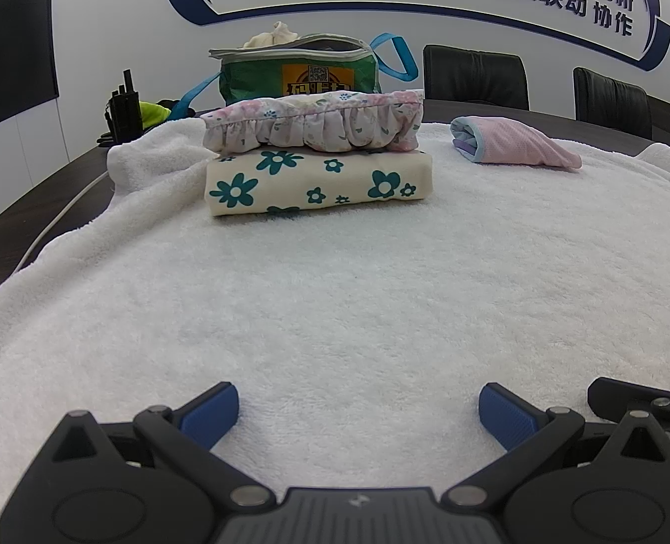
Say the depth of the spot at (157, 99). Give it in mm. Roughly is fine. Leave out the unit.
2366

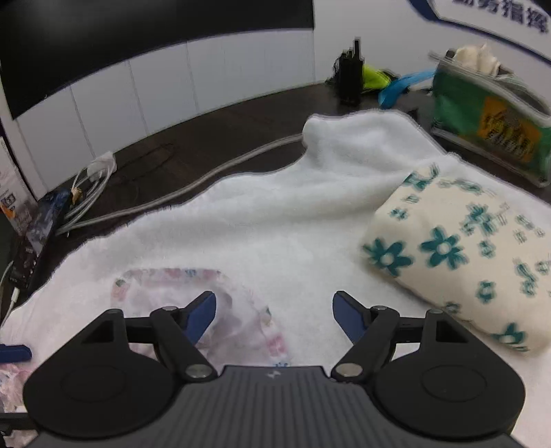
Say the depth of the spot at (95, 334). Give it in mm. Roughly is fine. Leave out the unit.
67

